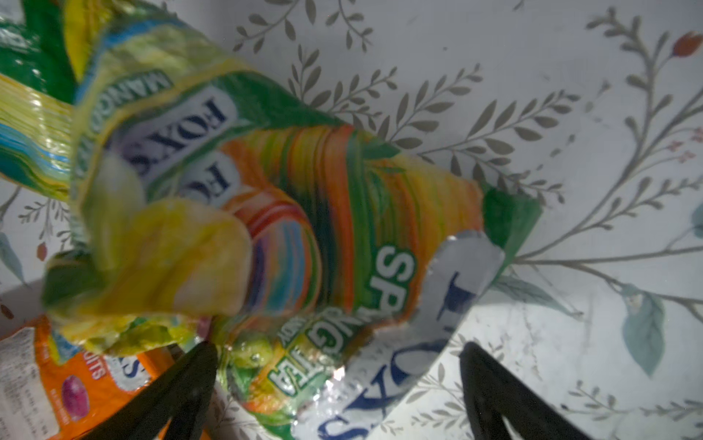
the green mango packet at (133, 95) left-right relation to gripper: left
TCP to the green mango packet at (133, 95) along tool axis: 0.009 m
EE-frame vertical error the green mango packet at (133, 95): up 0.085 m
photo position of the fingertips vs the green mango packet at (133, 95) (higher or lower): lower
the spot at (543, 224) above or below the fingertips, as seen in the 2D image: above
